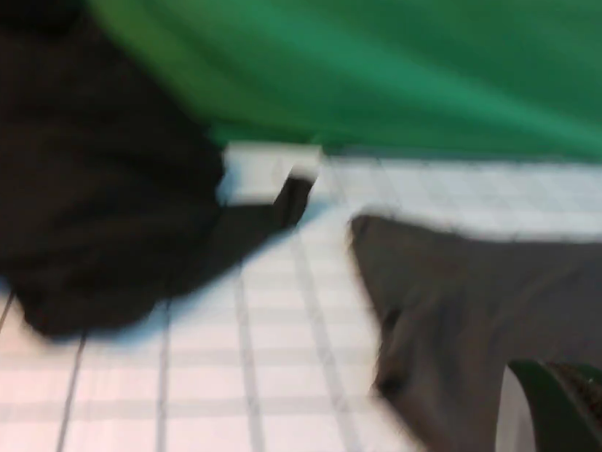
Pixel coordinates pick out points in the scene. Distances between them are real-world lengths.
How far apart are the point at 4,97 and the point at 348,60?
1.008ft

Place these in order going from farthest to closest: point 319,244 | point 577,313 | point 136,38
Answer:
point 136,38
point 319,244
point 577,313

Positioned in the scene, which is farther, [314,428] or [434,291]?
[434,291]

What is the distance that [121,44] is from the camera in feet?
1.611

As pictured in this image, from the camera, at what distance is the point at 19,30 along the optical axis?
1.465 ft

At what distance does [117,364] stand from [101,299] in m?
0.038

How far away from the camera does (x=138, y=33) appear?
0.578 m

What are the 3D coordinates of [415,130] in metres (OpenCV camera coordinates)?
(0.113, -0.095, 0.651)

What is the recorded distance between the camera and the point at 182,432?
33.0 centimetres

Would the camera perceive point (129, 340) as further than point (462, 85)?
No

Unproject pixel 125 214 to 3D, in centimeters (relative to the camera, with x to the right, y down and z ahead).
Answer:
(-10.5, -0.7, 39.5)

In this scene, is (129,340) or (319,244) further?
(319,244)

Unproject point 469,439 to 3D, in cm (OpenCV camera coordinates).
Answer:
(7.9, 10.0, 30.8)

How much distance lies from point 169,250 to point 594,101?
47.3cm

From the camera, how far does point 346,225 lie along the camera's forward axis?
52.8 cm

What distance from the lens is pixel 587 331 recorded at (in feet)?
1.255

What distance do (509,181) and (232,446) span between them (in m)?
0.409

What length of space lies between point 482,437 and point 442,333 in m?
0.071

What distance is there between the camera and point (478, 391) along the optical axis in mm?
339

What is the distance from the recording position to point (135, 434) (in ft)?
1.073

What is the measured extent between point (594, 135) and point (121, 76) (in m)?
0.474

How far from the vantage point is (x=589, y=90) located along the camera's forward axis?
25.66 inches

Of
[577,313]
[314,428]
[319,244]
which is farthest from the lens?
[319,244]
